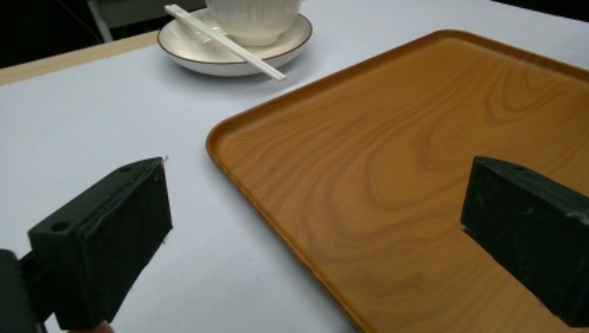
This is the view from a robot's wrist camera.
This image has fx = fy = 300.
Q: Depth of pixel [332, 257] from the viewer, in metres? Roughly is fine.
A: approx. 0.18 m
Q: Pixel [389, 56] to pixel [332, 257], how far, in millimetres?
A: approx. 268 mm
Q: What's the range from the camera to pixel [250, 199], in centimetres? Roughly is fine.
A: approx. 20 cm
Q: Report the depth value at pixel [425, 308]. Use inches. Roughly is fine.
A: approx. 6 in
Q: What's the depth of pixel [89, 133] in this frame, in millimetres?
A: approx. 254 mm
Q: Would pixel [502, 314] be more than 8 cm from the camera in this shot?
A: yes
